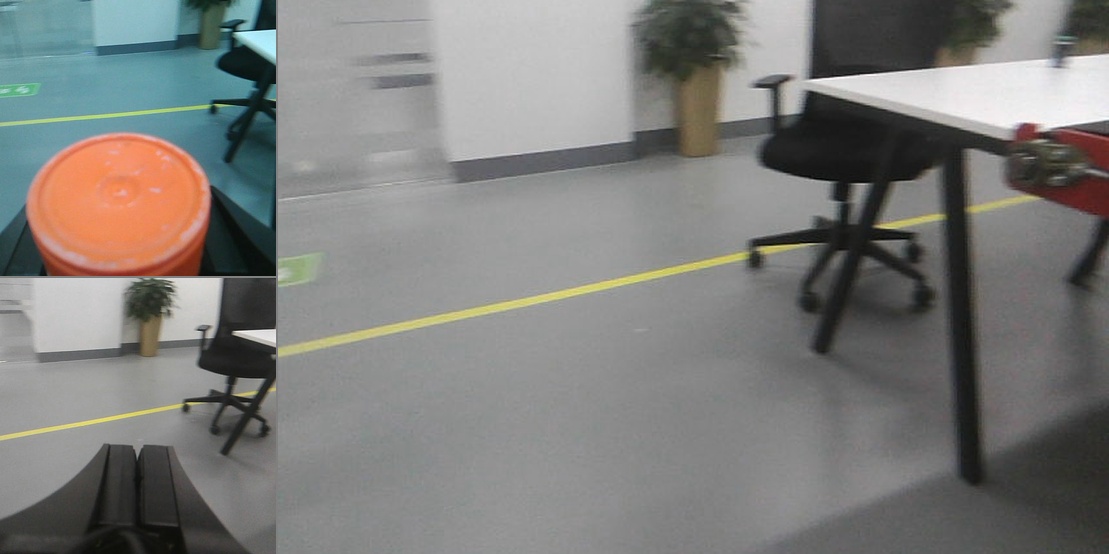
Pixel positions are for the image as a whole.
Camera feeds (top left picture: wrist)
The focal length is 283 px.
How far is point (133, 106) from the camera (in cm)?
229.3
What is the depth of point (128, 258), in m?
0.063
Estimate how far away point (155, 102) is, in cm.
232.7
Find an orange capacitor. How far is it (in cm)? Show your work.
Position in the image: (118, 198)
Edges: (26, 204), (210, 204)
Span in the image = 210 − 26 = 184 px
Real span ≈ 4.8 cm
Depth = focal length × real span ÷ span in the image = 283 × 4.8 ÷ 184 = 7.4 cm
